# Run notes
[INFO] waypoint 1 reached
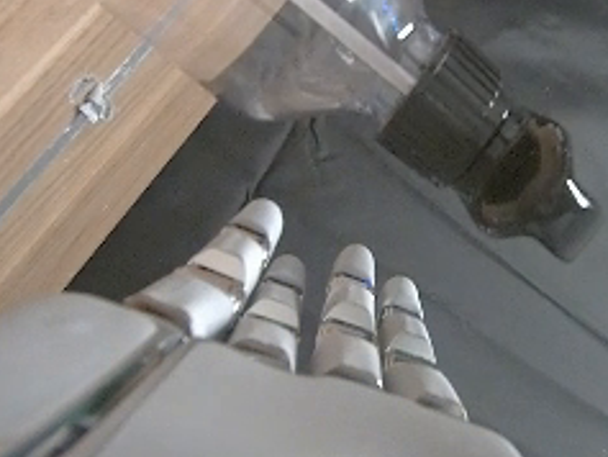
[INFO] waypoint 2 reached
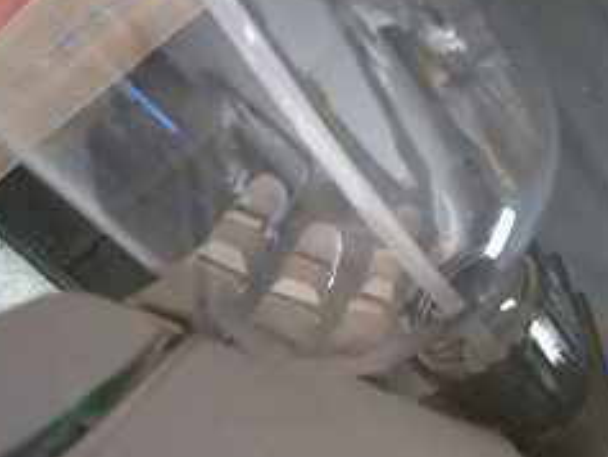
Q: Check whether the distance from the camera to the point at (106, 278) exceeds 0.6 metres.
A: Yes.
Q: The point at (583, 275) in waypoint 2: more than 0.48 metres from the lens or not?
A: Yes.
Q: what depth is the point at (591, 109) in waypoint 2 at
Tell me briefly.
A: Maybe 0.574 metres.
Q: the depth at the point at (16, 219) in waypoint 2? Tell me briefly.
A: It's roughly 0.747 metres from the lens.
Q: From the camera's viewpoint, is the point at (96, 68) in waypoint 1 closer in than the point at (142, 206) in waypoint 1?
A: Yes.
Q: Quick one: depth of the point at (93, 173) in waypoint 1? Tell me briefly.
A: It's 0.443 metres away.
